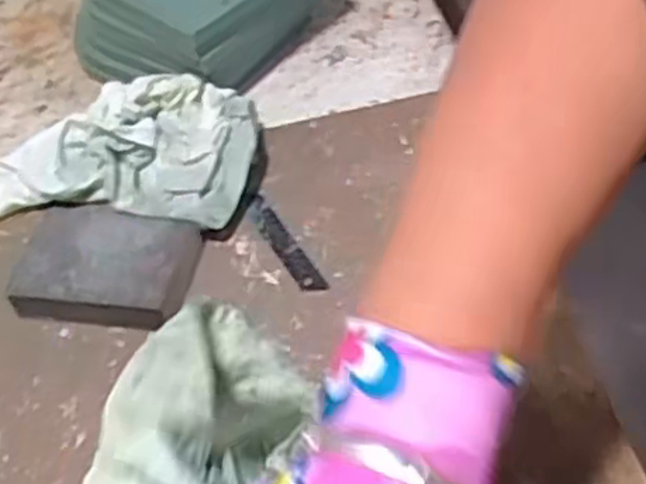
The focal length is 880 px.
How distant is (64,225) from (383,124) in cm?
22.6

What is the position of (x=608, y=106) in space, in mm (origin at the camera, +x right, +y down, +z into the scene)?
(89, -42, 270)

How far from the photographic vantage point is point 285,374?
0.444 meters

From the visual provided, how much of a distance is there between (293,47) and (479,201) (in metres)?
0.475

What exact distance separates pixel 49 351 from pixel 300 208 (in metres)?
0.176

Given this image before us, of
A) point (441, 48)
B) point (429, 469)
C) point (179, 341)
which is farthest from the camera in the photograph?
point (441, 48)

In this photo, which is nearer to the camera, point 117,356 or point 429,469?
point 429,469

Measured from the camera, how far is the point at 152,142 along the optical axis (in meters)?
0.581

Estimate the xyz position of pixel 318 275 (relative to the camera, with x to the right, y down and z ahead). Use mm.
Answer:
(-2, 20, 538)

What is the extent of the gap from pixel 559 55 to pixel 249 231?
1.055 feet

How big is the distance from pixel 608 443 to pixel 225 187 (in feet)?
0.887

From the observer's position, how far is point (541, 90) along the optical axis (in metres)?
0.273

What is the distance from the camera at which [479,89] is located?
282 mm

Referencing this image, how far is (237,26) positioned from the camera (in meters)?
0.642

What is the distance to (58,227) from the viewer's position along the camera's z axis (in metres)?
0.553

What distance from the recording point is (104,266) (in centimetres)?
52.6

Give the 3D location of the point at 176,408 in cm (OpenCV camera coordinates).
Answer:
(-6.3, 7.2, 38.1)

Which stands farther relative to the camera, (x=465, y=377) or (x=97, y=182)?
(x=97, y=182)

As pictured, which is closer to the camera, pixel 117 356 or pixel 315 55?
pixel 117 356

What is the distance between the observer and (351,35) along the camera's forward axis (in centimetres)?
72.0

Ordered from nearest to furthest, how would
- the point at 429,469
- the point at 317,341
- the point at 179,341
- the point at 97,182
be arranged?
the point at 429,469, the point at 179,341, the point at 317,341, the point at 97,182

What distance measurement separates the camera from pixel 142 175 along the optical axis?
1.897 ft

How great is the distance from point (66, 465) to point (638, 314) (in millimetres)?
1270
